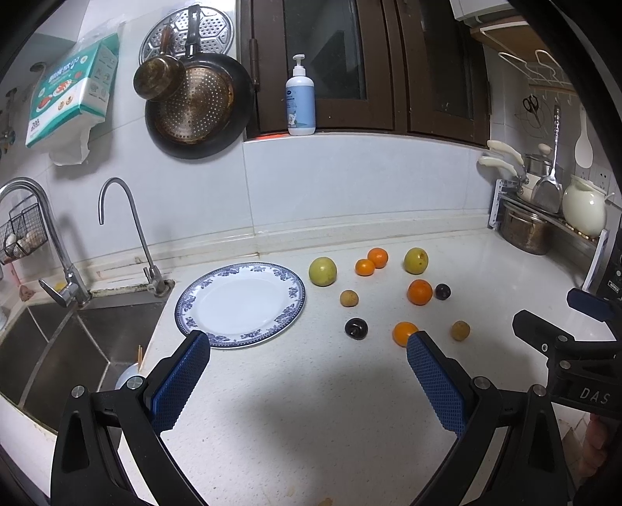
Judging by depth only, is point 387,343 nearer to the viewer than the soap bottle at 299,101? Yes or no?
Yes.
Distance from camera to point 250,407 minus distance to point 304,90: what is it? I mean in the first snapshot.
-0.171 m.
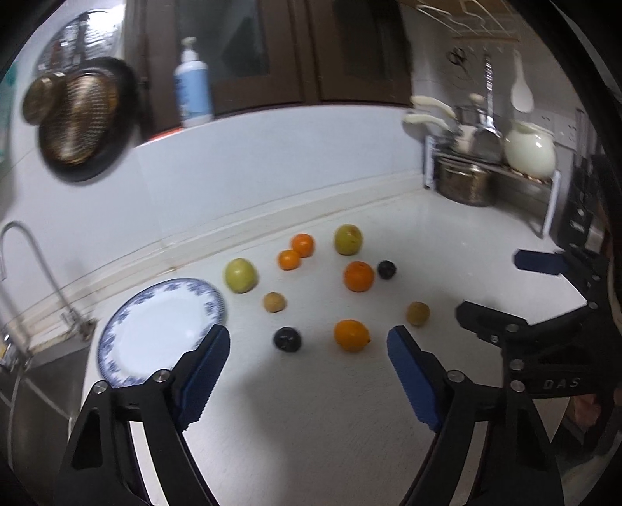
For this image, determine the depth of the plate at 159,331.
0.277 m.
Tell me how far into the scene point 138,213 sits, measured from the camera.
0.351 m.
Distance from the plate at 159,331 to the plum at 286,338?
0.190 m.
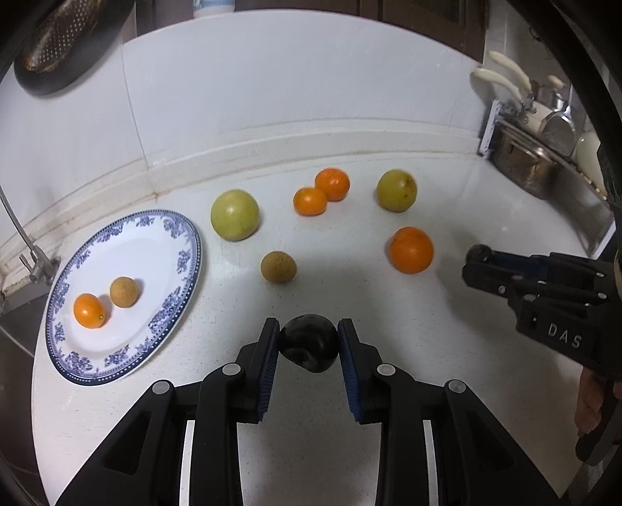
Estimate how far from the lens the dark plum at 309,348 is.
0.106 m.
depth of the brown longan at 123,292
0.159 m.
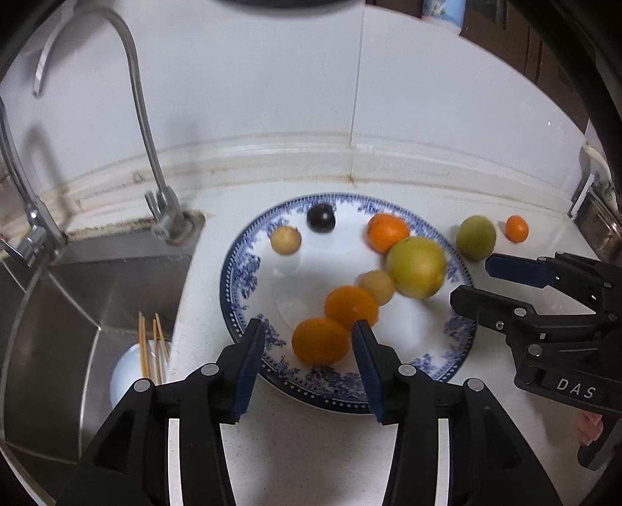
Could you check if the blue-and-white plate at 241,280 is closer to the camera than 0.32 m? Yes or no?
Yes.
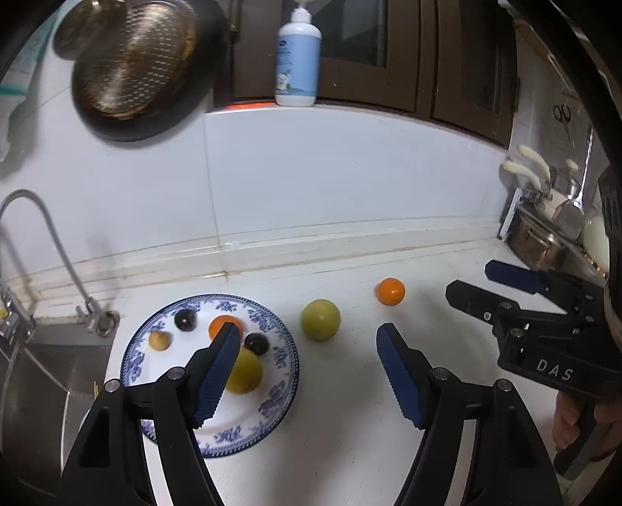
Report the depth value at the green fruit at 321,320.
0.264 m.
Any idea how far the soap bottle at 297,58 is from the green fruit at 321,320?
0.333 m.
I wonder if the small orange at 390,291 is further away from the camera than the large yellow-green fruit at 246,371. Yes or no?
Yes.
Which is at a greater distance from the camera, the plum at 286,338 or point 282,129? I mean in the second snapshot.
Point 282,129.
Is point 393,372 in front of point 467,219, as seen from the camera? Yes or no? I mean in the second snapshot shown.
Yes.
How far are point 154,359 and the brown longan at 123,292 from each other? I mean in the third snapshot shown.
0.065 m.
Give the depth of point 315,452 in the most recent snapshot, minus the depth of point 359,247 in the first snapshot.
-0.359 m.
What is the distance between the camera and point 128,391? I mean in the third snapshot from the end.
0.122 m.
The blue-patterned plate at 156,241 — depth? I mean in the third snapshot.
0.221 m.
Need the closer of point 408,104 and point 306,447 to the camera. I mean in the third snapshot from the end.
Point 306,447.
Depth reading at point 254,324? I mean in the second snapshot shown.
0.283 m.
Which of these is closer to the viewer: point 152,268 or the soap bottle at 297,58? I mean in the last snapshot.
The soap bottle at 297,58.
